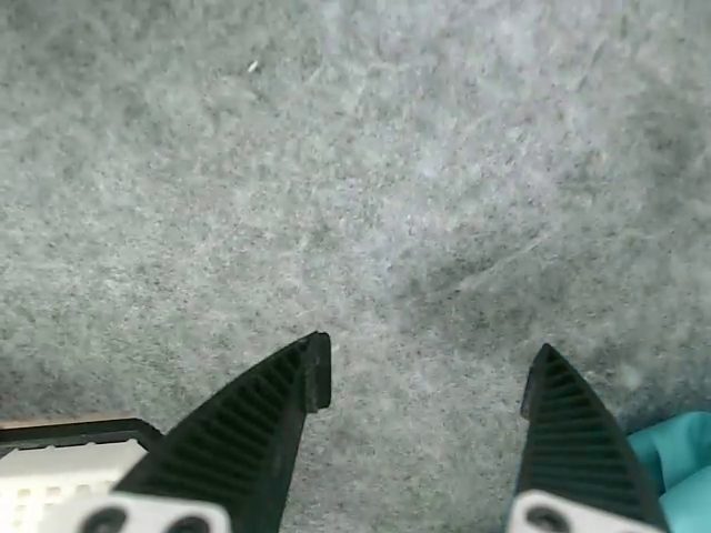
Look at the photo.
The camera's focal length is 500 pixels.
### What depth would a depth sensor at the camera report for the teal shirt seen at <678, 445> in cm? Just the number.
16.8

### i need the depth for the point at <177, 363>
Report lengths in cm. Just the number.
17.5

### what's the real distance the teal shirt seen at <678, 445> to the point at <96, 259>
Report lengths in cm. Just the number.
20.0

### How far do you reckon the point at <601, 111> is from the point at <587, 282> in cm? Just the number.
5.4

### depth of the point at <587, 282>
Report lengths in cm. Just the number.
16.3

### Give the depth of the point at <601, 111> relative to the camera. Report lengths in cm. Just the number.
14.1

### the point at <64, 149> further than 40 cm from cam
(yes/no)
No.

